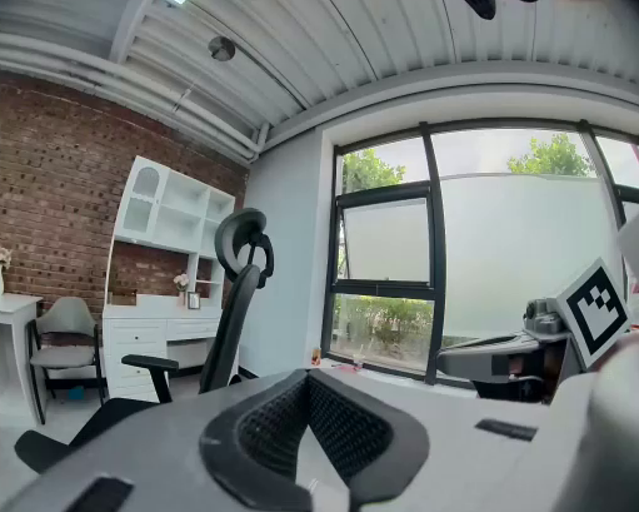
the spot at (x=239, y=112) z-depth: 179.7 centimeters
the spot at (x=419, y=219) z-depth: 155.0 centimeters
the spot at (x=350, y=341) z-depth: 164.7 centimeters
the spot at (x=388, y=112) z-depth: 146.5 centimeters
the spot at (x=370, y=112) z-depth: 152.6 centimeters
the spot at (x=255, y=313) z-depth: 181.8 centimeters
